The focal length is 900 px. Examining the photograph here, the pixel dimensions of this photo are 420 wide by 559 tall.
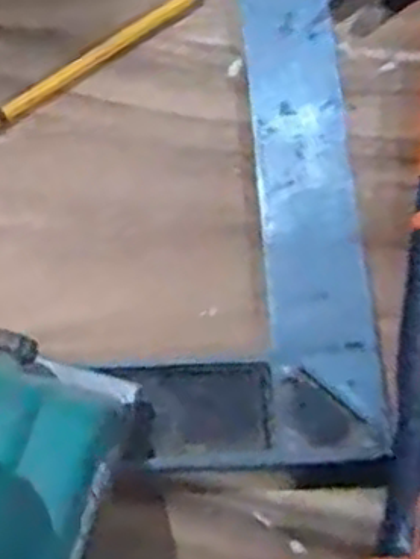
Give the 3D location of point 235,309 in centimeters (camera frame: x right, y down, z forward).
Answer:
(1.1, 1.3, 40.0)

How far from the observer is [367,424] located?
0.37 meters

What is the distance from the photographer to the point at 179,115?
43.6cm

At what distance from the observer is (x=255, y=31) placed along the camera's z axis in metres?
0.45

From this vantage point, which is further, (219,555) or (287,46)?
(287,46)

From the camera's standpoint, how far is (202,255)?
41.0cm

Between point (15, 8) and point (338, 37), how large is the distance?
0.558 feet

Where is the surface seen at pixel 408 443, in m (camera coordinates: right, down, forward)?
(0.076, 0.062, 0.357)

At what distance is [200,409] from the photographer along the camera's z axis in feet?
1.23

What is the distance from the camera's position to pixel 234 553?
363 mm

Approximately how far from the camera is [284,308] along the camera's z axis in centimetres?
39.6

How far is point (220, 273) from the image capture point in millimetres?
407

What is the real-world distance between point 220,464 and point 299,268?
0.303 ft

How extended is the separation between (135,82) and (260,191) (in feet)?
0.28

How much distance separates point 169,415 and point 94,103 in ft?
0.53

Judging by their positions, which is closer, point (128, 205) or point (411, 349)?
point (411, 349)

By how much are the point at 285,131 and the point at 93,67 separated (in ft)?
0.34

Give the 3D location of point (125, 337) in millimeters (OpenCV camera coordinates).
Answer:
(-38, 25, 401)

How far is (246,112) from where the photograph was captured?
1.431 feet

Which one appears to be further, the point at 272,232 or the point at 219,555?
the point at 272,232

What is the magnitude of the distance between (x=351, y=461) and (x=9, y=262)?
0.17 m
